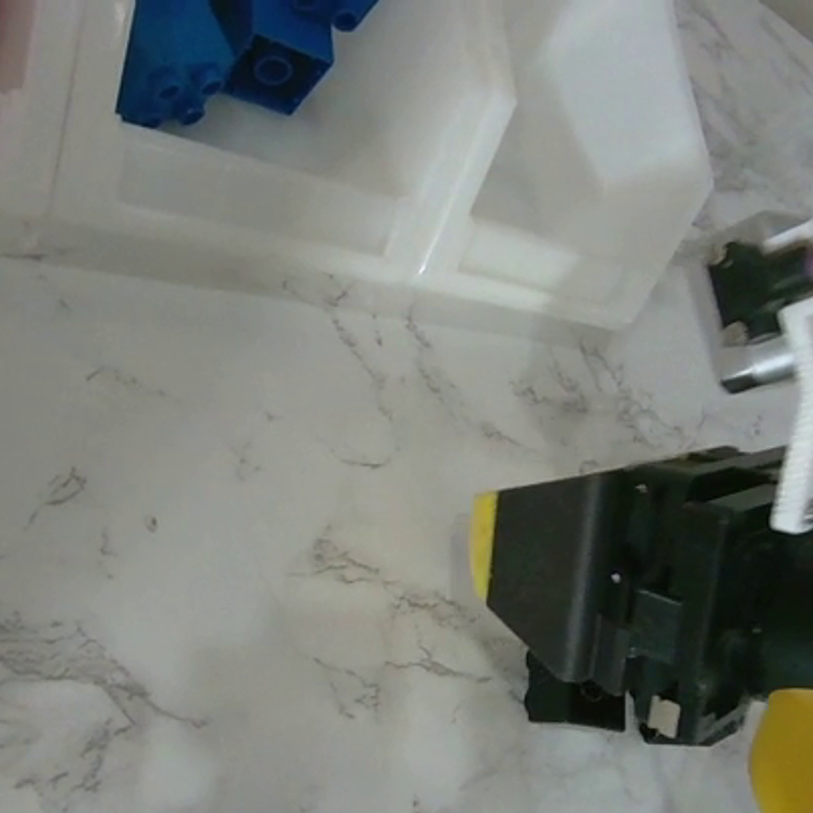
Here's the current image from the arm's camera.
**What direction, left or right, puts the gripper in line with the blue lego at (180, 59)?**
Left.

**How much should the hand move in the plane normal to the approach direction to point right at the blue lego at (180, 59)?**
Left 5.5 centimeters, up 6.7 centimeters.

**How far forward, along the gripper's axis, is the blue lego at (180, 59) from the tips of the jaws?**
Approximately 19.9 centimeters.

